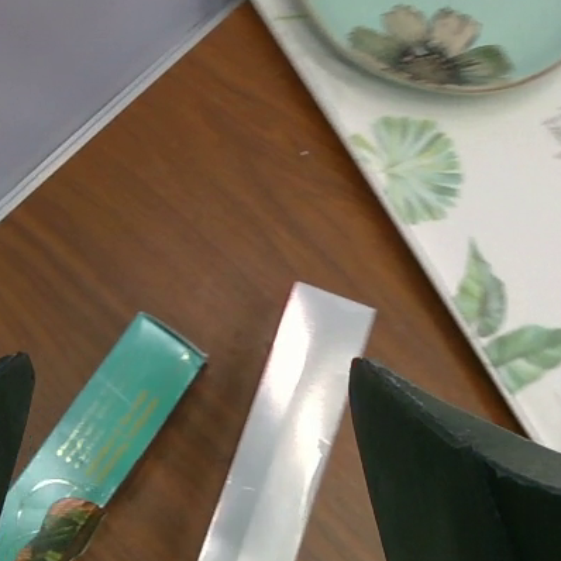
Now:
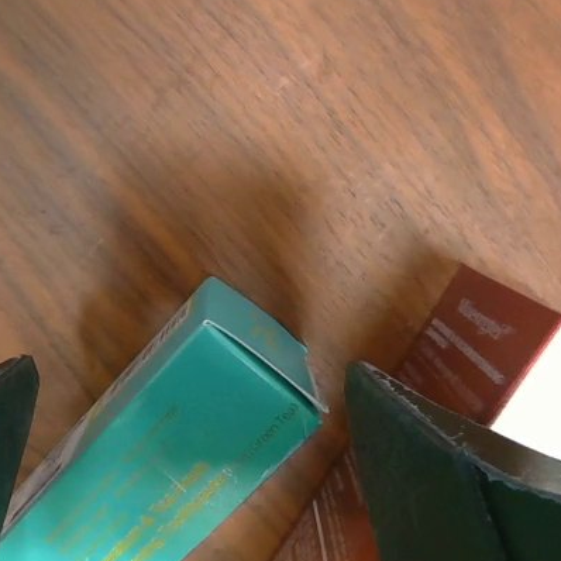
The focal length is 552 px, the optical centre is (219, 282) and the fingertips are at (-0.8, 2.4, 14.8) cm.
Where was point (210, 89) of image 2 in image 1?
[140, 231]
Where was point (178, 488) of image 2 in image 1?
[132, 408]
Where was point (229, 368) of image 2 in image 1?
[155, 337]
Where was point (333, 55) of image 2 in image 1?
[199, 211]
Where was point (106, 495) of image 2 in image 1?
[94, 417]
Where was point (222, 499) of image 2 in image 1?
[158, 413]
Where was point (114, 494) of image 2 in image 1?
[98, 415]
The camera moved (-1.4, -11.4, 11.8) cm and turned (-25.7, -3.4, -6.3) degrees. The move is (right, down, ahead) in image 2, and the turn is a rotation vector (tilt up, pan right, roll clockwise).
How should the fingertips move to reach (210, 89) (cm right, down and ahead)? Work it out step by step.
In image 1: (140, 231)
Lens distortion: small
Without the rotation = (140, 231) rotated by (25.7, 3.4, 6.3) degrees = (186, -56)
Shift in y = -56 - 89 = -145 px
Pixels from centre = -56 - 282 = -338 px
Depth = (focal length * move down - pixels from centre * move ahead) / shift = (552 * (-11.4) - (-338) * 11.8) / (-145) = (-6292.8 - (-3988.4)) / (-145) = -2304.4 / (-145) = 15.9 cm
Right of the camera = (x - centre x) * depth / focal length = (210 - 219) * 15.9 / 552 = -0.3 cm
Down from the camera = (y - centre y) * depth / focal length = (89 - 282) * 15.9 / 552 = -5.6 cm
From the fingertips = (right, down, depth) - fingertips = (-0.3, -5.6, 15.9) - (-0.8, 2.4, 14.8) = (0.5, -8.0, 1.1) cm
Between the fingers? no
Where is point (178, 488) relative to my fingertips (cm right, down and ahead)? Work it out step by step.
In image 1: (132, 408)
Lens distortion: small
Without the rotation = (132, 408) rotated by (25.7, 3.4, 6.3) degrees = (166, 148)
Shift in y = 148 - 488 = -340 px
Pixels from centre = 148 - 282 = -134 px
Depth = (focal length * move down - pixels from centre * move ahead) / shift = (552 * (-11.4) - (-134) * 11.8) / (-340) = (-6292.8 - (-1581.2)) / (-340) = -4711.6 / (-340) = 13.9 cm
Right of the camera = (x - centre x) * depth / focal length = (178 - 219) * 13.9 / 552 = -1.0 cm
Down from the camera = (y - centre y) * depth / focal length = (488 - 282) * 13.9 / 552 = 5.2 cm
From the fingertips = (right, down, depth) - fingertips = (-1.0, 5.2, 13.9) - (-0.8, 2.4, 14.8) = (-0.2, 2.8, -0.9) cm
Between the fingers? maybe
